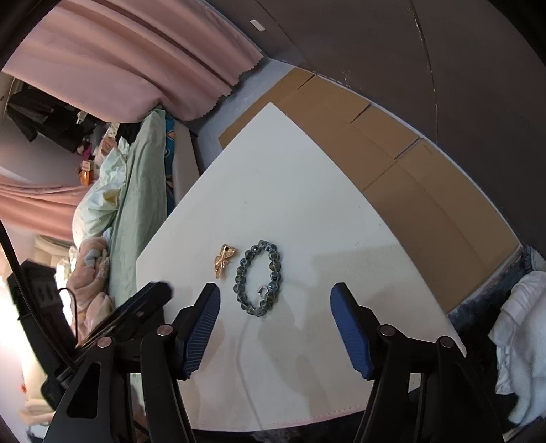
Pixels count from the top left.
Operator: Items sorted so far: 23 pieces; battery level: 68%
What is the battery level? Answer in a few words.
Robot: 68%
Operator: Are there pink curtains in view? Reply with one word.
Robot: Yes
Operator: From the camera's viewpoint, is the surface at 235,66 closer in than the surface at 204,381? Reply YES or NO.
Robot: NO
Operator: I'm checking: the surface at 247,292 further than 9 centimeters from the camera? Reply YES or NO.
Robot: YES
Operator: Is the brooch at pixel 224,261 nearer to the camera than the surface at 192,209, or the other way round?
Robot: It looks like the brooch at pixel 224,261 is nearer.
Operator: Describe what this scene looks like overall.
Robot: A white tabletop holds a dark beaded bracelet and a small gold-coloured ornament, with black gripper fingers reaching in from the bottom edge. Around the table are flattened cardboard, a dark panel and some white fabric. Pink curtains and a bed-like area with bedding and a plush toy are visible on the left.
